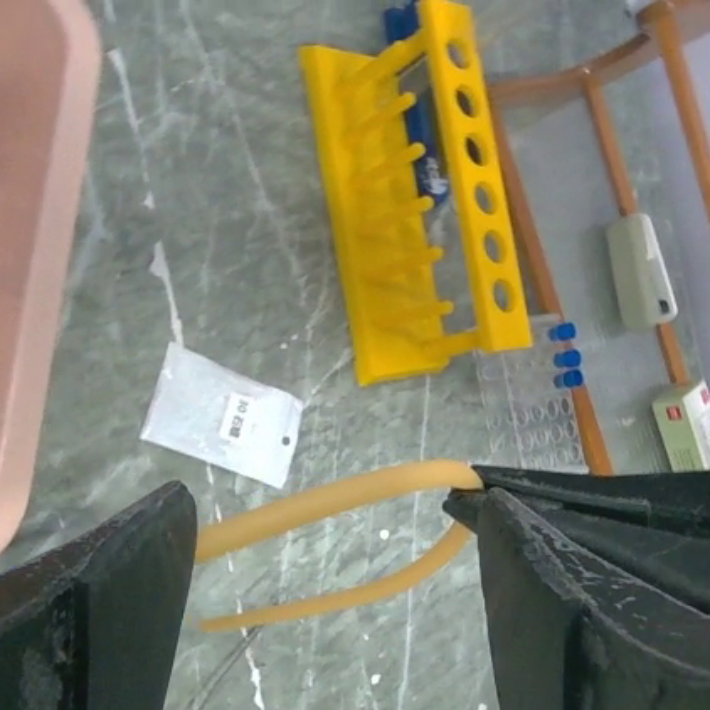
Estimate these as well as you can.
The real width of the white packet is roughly 56 mm.
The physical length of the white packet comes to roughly 94 mm.
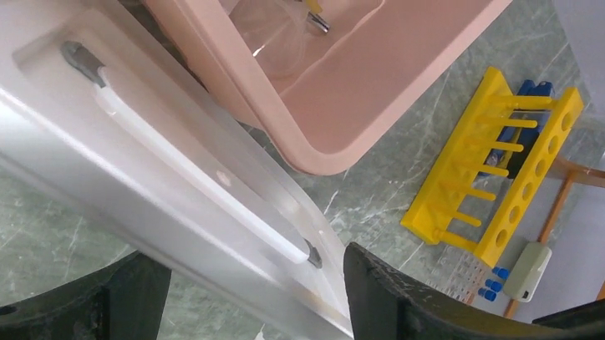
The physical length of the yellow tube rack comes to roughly 201 mm.
